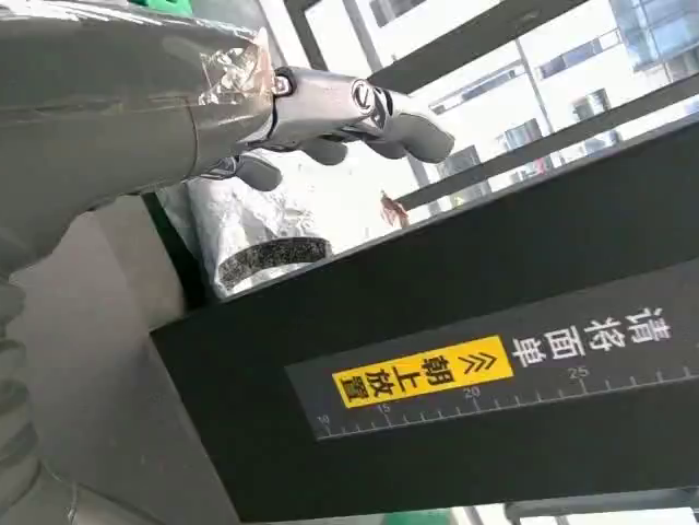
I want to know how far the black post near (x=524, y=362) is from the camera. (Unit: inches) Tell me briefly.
It's roughly 8.2 inches from the lens.
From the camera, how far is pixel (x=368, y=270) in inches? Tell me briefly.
Somewhere near 8.8 inches.
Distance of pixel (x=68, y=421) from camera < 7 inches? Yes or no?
No
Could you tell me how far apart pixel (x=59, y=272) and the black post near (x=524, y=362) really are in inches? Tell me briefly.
I'd say 9.6 inches.
